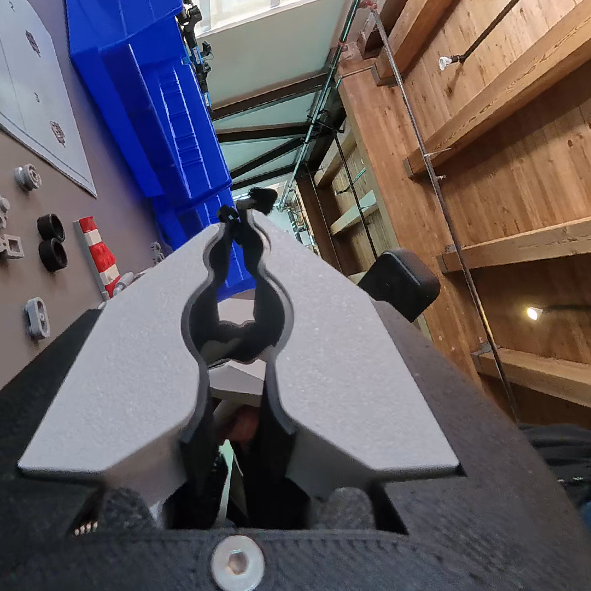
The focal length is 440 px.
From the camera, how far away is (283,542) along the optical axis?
5.5cm

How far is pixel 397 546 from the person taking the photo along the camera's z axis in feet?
0.184

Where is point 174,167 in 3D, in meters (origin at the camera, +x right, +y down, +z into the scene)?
(-0.133, -0.138, 0.447)

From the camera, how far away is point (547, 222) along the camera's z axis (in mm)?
4018

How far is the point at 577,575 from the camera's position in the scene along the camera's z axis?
0.198 ft

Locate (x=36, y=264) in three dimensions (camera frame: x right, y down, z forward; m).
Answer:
(-0.111, -0.013, 0.172)

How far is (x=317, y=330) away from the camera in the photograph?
0.296 feet

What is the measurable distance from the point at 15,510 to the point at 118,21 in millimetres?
401

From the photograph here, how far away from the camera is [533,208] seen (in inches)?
162.45

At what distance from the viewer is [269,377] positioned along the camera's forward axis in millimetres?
80

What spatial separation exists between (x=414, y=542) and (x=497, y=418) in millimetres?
29

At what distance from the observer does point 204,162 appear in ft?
1.751

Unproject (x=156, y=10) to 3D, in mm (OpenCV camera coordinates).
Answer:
(-117, -237, 336)

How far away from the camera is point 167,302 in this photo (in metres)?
0.094
